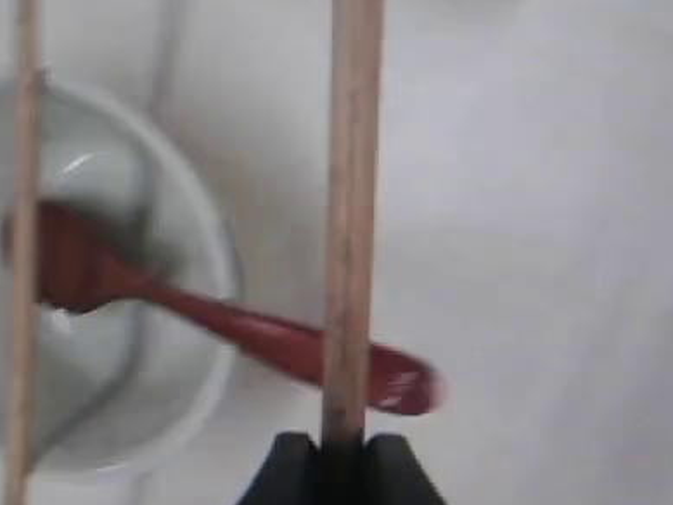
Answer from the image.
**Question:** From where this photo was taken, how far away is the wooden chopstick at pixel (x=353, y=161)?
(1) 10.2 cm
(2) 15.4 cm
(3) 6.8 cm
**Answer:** 1

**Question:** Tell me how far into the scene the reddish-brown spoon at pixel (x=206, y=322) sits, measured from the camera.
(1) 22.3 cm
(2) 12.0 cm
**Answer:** 1

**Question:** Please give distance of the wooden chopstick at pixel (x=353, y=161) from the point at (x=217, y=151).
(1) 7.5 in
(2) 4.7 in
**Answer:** 1

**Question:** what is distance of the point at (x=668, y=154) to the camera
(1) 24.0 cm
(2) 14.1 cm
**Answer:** 1

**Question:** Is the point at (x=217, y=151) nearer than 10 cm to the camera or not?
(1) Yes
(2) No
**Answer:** 2

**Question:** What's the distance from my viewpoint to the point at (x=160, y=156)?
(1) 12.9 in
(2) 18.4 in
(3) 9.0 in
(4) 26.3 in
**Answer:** 3

